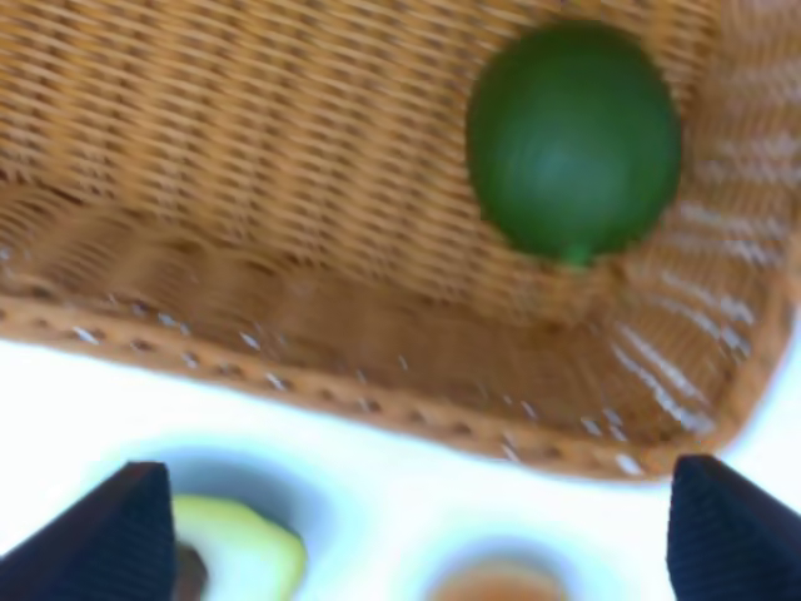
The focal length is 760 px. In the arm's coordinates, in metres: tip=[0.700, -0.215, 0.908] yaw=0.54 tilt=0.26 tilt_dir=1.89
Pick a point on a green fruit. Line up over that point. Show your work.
Green fruit: at (573, 124)
Spot straight below the gripper: (381, 361)
Offset right in the picture ≈ 0.052 m
Offset up in the picture ≈ 0.065 m
Picture right, in the arm's axes = (cos(yaw), sin(yaw)) = (cos(0.54), sin(0.54)) = (0.858, 0.514)
Picture up, in the arm's axes = (-sin(yaw), cos(yaw)) = (-0.514, 0.858)
Move = offset right × picture right + offset up × picture up = 0.052 × (0.858, 0.514) + 0.065 × (-0.514, 0.858) = (0.011, 0.082) m
New position = tip + move = (0.700, -0.215) + (0.011, 0.082) = (0.711, -0.133) m
Length of the move = √(0.011² + 0.082²) = 0.083 m
Lined up before moving (within 0.02 m)? 0.083 ≥ 0.02, so no
